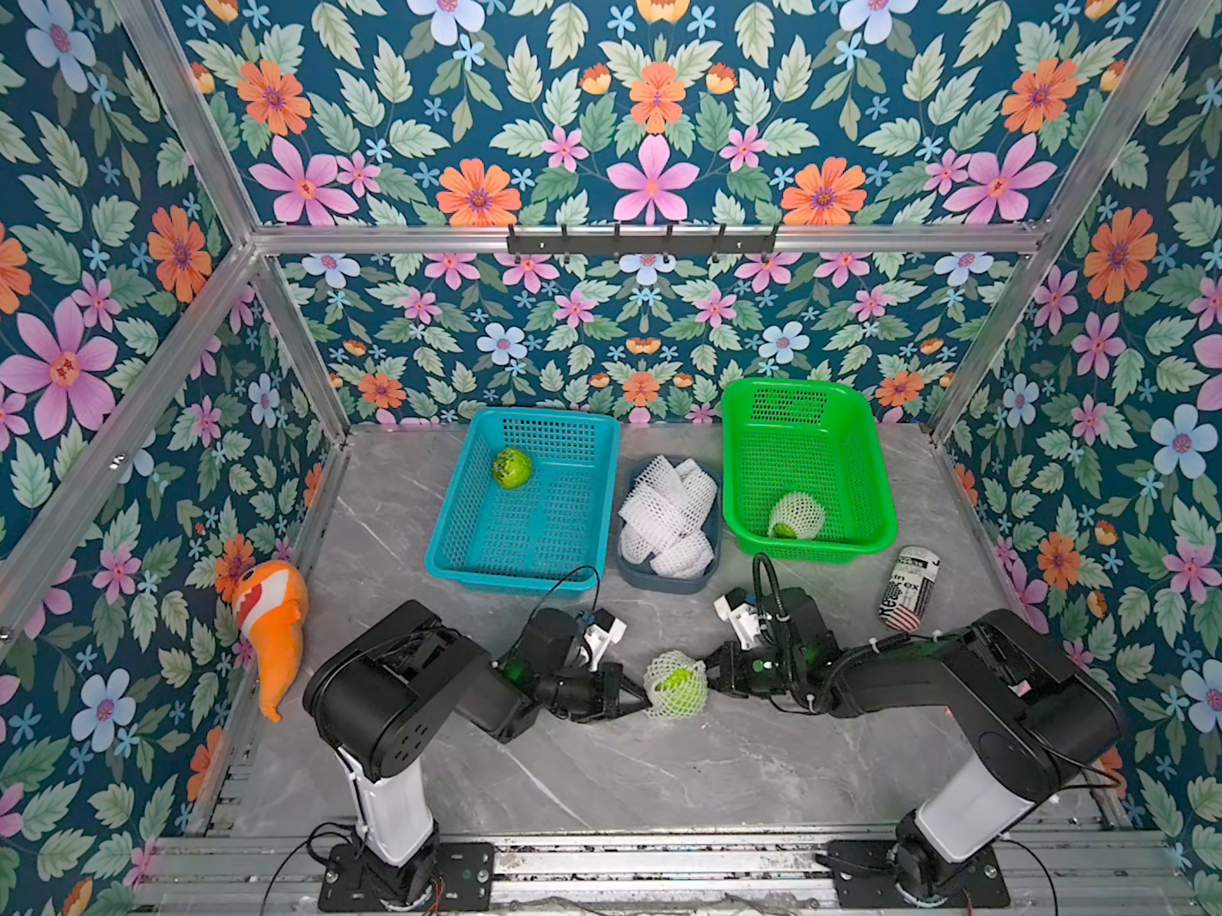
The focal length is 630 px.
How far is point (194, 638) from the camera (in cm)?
86.2
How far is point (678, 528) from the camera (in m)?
1.027
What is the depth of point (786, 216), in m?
0.939
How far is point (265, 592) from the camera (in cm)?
90.5
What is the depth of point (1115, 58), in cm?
78.3
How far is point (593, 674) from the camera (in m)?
0.835
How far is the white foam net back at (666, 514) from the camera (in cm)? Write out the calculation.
Edge pixels: (665, 571), (668, 456)
Real span ≈ 19.7 cm
Span in the image = √((668 - 665)² + (571 - 456)²) = 115 px
Depth = focal length · real span / span in the image = 630 · 19.7 / 115 = 107.9 cm
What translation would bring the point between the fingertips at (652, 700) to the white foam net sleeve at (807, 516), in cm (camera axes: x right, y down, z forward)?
25.4, -25.0, 12.2
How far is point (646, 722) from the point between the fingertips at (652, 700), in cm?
3.0
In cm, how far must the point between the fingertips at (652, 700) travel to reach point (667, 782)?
10.5
